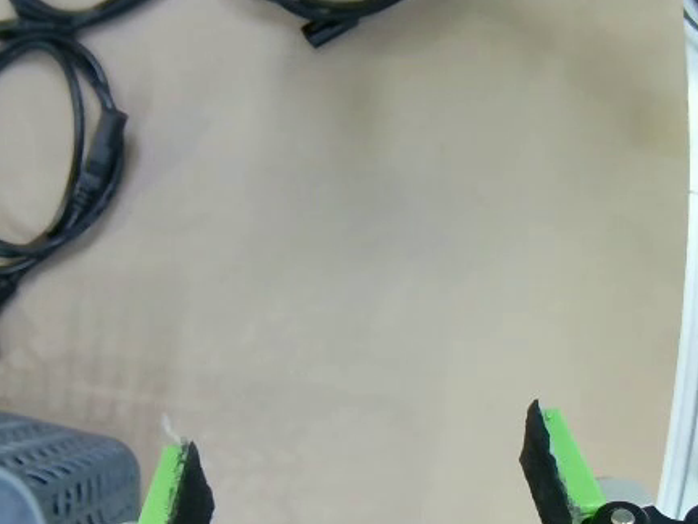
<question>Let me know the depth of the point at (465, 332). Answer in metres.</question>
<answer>about 0.316 metres</answer>
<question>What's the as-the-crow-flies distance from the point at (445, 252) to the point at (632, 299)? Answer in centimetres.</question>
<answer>about 11.5 centimetres</answer>
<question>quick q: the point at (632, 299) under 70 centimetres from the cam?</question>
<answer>yes</answer>
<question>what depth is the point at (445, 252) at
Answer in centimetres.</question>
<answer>about 32.2 centimetres</answer>
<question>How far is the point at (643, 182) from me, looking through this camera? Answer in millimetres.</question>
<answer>about 322 millimetres</answer>
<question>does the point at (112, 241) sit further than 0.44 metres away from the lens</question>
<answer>no</answer>
